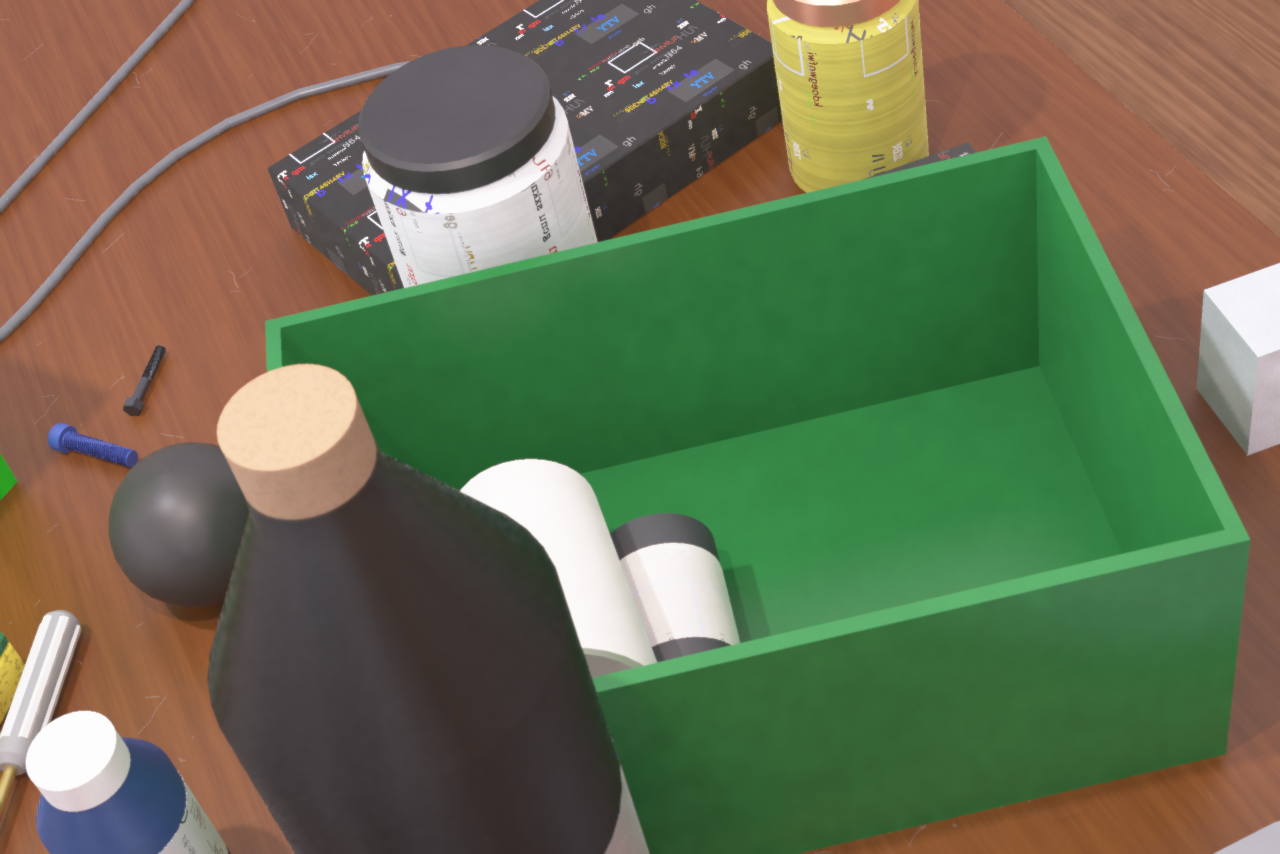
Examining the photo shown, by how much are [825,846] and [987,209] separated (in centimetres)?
24.6

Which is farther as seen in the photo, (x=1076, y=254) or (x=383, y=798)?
(x=1076, y=254)

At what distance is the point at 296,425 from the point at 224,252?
558mm

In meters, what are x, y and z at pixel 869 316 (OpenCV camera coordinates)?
(0.091, -0.044, 0.746)

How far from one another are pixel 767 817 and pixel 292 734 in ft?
0.829

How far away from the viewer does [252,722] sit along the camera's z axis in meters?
0.427

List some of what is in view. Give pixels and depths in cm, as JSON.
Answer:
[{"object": "ball", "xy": [179, 524], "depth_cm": 72.7}]

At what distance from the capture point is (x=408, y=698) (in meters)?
0.415

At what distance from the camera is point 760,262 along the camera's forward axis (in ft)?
2.350

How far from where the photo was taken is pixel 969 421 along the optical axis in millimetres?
769

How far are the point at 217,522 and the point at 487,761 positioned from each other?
0.333 metres

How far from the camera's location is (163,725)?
2.419 ft

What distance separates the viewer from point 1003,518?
73.3cm

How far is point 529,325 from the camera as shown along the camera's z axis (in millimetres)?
721

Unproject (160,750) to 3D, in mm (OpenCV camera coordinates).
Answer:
(-163, 110, 641)

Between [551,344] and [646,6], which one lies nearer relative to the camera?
[551,344]

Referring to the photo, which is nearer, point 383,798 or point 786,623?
point 383,798

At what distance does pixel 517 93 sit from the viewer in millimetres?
718
